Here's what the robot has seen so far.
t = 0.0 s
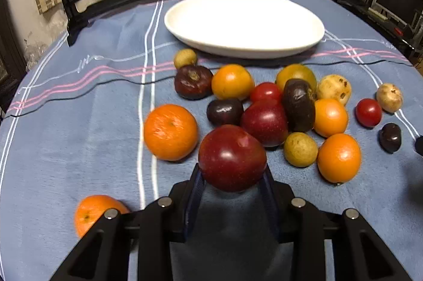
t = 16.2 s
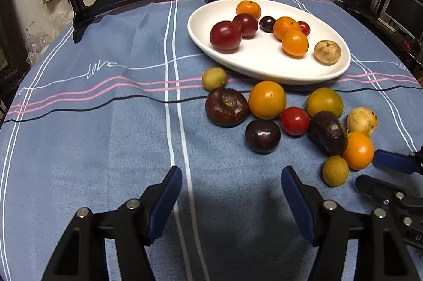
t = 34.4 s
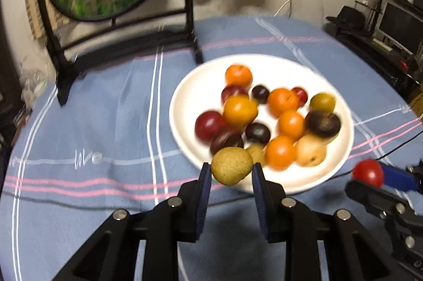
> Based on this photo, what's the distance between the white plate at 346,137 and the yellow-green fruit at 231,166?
18.1 centimetres
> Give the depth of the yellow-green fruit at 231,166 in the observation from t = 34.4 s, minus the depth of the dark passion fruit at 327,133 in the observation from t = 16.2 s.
-2.7 centimetres
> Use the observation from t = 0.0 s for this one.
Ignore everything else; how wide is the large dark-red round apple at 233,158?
3.7 centimetres
